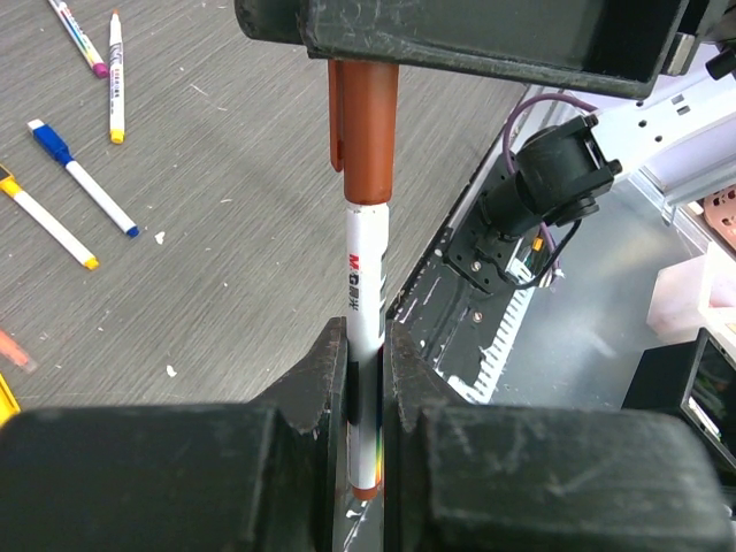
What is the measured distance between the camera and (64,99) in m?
0.359

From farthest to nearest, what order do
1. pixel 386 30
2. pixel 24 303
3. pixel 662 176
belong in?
pixel 662 176 → pixel 24 303 → pixel 386 30

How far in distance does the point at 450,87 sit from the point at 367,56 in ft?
1.796

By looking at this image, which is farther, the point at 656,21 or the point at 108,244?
the point at 108,244

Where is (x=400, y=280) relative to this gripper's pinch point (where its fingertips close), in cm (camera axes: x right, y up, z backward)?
(3.5, 1.5, -29.8)

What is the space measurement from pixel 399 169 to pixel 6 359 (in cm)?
37.9

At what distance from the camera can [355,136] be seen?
0.090 m

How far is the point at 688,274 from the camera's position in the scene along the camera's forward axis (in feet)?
1.906

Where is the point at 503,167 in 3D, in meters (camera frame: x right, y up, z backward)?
(0.166, 0.137, -0.555)

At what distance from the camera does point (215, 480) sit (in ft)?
0.114

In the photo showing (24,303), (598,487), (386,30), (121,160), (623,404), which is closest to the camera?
(598,487)

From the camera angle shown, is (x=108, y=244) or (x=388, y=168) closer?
(x=388, y=168)

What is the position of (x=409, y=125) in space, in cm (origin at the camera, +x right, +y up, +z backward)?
(4.8, 17.6, -52.1)

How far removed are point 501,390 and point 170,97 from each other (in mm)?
421

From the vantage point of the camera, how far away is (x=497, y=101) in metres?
0.609

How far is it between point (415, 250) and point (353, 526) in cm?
25.9

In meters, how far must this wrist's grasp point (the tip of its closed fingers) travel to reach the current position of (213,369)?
0.234

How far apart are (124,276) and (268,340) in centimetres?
11.9

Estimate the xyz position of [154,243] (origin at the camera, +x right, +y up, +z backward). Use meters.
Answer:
(-0.169, 0.028, -0.355)

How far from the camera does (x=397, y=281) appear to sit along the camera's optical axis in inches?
17.52

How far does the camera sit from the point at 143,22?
411mm

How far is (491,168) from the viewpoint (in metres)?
0.550

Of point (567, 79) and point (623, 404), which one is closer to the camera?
point (567, 79)

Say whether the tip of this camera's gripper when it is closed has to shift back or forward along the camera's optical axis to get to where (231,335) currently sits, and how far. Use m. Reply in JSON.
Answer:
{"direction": "forward", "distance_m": 0.210}

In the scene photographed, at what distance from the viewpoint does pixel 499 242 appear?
0.507 metres

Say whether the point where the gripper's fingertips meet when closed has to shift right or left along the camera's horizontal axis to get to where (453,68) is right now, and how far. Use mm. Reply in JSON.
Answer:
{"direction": "right", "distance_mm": 19}

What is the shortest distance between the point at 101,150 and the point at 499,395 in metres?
0.423
